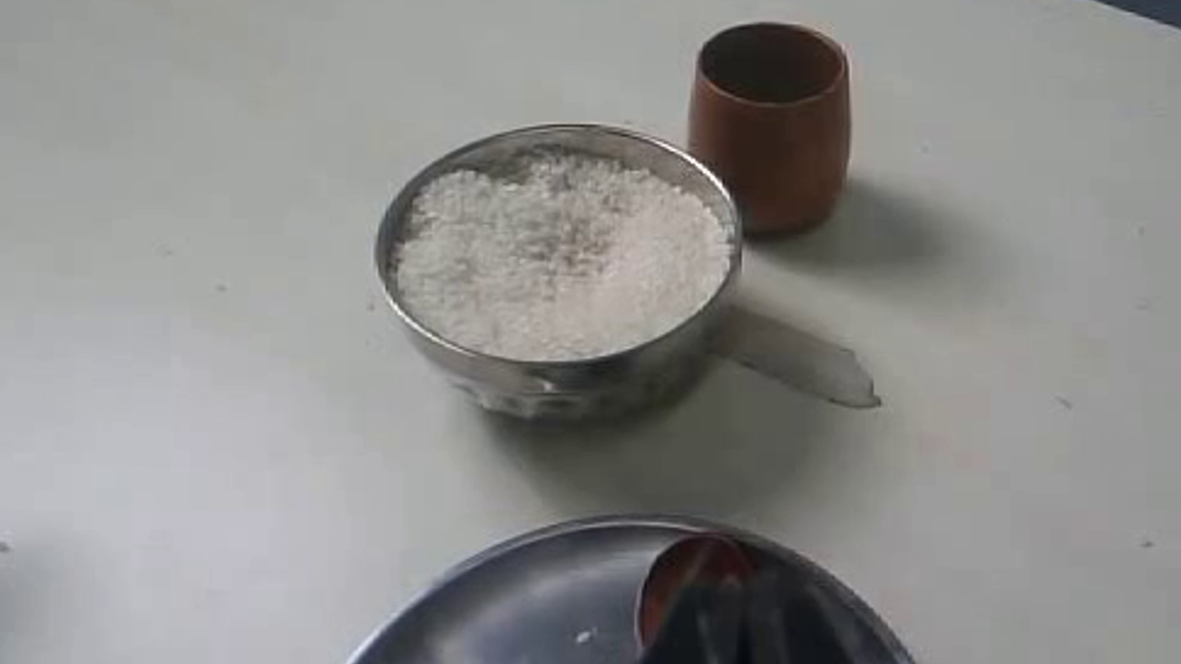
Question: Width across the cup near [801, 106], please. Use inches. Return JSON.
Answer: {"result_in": 2.8}

